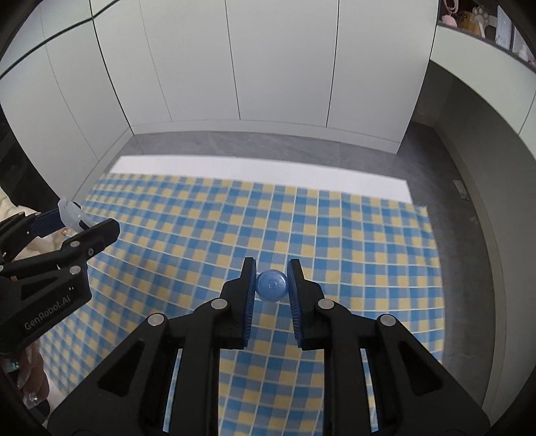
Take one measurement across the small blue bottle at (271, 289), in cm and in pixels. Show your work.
Physical span ~ 2.0 cm
Edge pixels: (271, 269), (271, 302)
Apparent span = 302 - 269 = 33 px
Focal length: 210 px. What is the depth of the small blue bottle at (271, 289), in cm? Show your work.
Distance from the camera = focal length * physical span / apparent span = 210 * 2.0 / 33 = 12.7 cm
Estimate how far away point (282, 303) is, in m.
0.188
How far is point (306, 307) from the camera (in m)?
0.076
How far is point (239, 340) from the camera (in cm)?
6.2
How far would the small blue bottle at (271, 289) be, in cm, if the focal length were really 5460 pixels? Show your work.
Distance from the camera = focal length * physical span / apparent span = 5460 * 2.0 / 33 = 330.9 cm
